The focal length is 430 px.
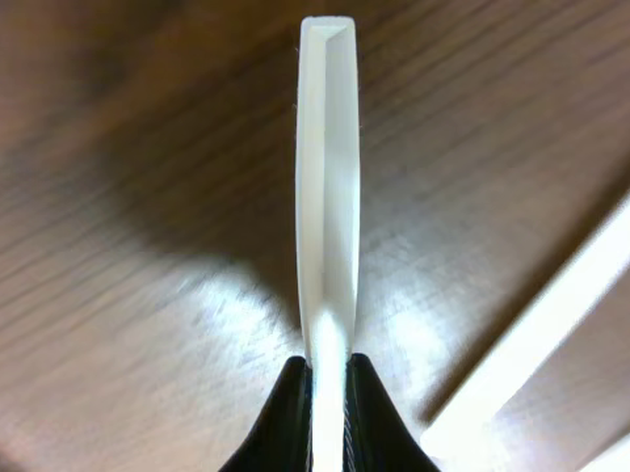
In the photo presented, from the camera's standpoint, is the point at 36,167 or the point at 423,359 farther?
the point at 423,359

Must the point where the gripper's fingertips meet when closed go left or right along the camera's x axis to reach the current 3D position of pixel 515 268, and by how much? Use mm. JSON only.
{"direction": "right", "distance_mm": 46}

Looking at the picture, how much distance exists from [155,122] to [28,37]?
0.94 inches

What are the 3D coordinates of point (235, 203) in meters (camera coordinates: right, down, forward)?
(-0.016, -0.007, 0.088)

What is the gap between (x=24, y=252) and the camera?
90 mm

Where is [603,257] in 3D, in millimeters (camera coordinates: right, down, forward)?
(68, 5, 99)

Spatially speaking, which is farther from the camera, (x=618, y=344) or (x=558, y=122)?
(x=618, y=344)

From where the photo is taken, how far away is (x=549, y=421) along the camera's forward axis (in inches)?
4.93

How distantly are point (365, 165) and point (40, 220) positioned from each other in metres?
0.068

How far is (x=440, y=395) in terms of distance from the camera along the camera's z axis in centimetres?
11.7

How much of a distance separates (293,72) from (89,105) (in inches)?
1.48

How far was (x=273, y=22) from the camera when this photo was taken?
7.3cm

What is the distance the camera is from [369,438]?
0.059m

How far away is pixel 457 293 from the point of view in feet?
0.333

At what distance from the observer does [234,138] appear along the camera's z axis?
0.268 feet

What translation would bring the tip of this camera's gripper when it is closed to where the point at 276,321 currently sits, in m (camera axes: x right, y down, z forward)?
(-0.010, -0.014, 0.008)

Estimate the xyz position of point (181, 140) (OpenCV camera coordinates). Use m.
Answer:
(-0.025, -0.018, 0.081)

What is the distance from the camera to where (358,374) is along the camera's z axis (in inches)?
3.16

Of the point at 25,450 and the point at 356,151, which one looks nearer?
the point at 356,151

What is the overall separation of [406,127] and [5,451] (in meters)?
0.136

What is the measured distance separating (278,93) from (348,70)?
0.044ft

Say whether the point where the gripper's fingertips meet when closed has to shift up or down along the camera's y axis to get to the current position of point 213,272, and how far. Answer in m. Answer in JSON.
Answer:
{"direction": "up", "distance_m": 0.026}

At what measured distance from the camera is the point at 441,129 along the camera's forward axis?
8.3cm

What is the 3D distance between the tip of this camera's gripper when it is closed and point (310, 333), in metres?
0.013

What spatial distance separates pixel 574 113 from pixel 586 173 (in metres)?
0.014
